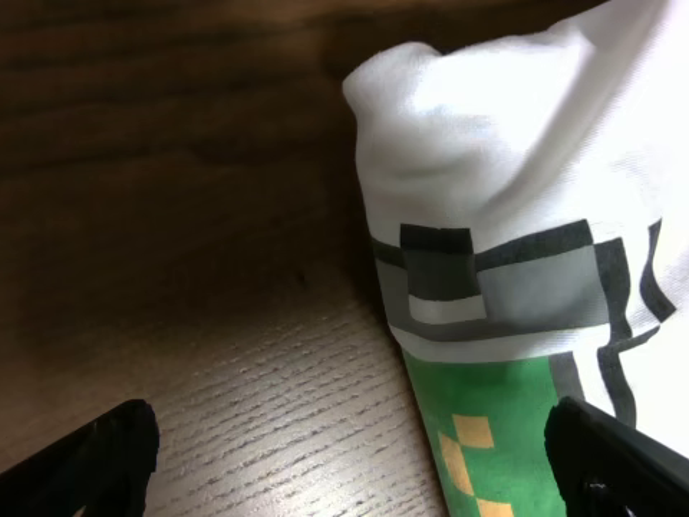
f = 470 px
- the spot at (471, 381) depth from viewpoint: 12 cm.
- the spot at (682, 320) vs the spot at (82, 198) closest: The spot at (82, 198).
- the spot at (82, 198) to the spot at (471, 381) straight line: 11 cm.
